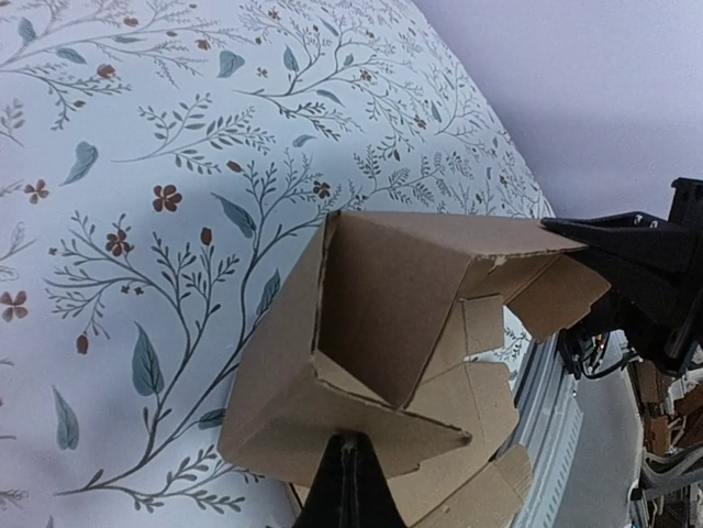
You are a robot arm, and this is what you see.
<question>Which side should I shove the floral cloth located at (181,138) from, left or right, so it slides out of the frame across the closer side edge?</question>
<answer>Right.</answer>
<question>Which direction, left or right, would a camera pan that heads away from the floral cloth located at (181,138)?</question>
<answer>Right.</answer>
